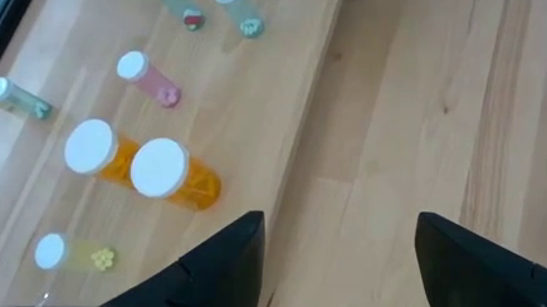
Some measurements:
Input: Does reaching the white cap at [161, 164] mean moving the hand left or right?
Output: Left.
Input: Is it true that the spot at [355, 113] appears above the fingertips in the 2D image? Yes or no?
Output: Yes.
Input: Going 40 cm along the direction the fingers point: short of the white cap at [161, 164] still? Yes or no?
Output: No.
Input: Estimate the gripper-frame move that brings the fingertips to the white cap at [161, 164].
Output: Left: 11.4 cm; down: 4.5 cm; forward: 18.3 cm.
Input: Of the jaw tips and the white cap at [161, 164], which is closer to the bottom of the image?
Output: The jaw tips.
